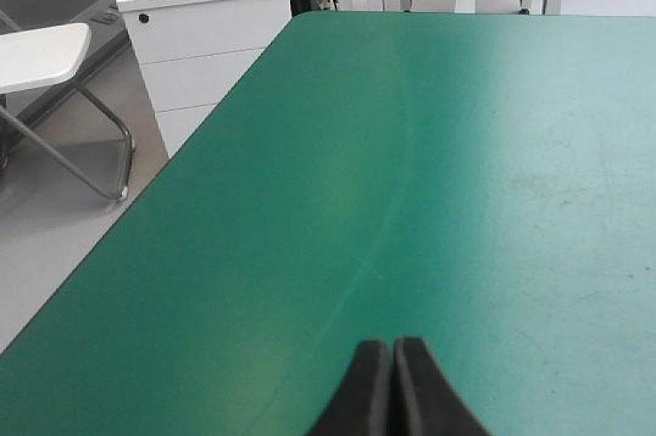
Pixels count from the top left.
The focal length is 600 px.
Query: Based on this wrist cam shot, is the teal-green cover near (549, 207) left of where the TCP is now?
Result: no
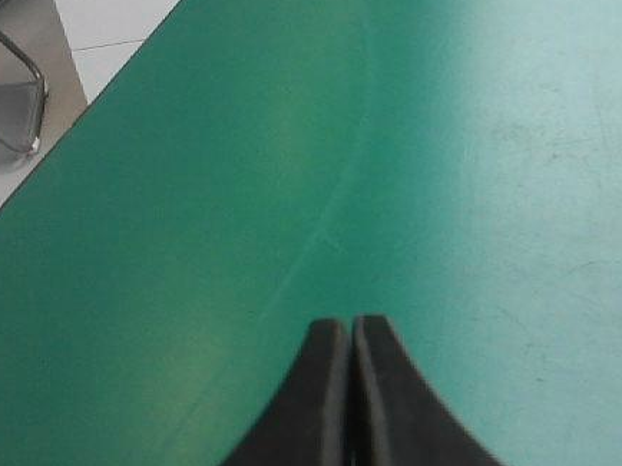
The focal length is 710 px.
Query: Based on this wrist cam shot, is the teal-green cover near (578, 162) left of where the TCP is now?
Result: no
